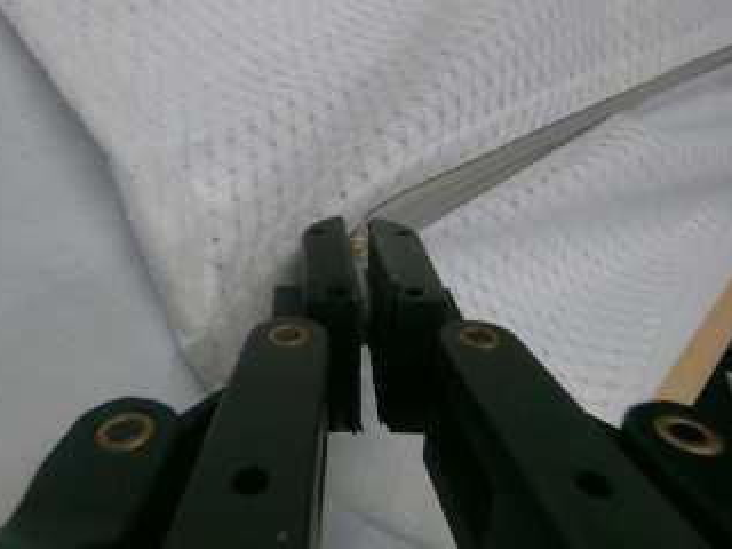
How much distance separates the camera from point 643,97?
22.9 cm
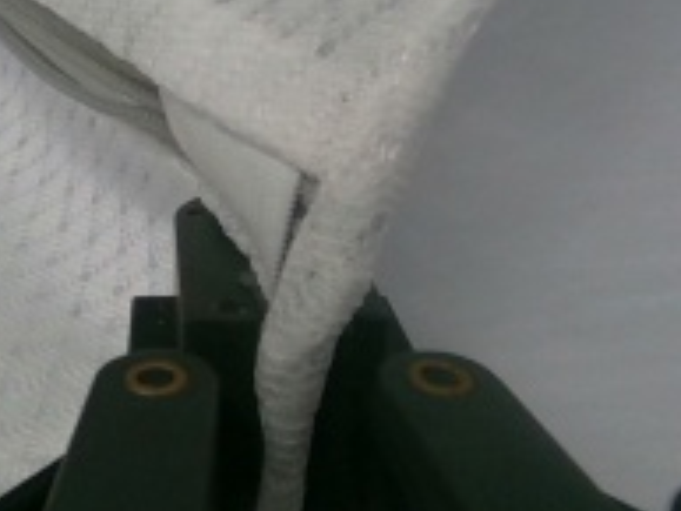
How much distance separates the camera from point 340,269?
8.1 cm
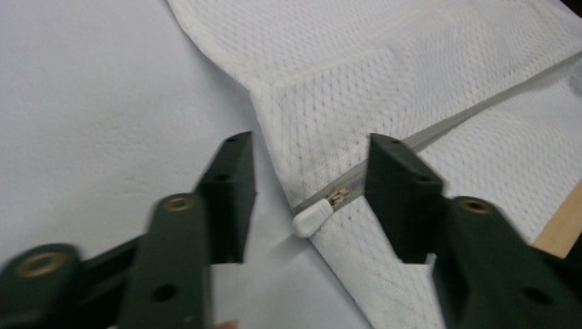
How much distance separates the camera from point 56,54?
14.4 cm
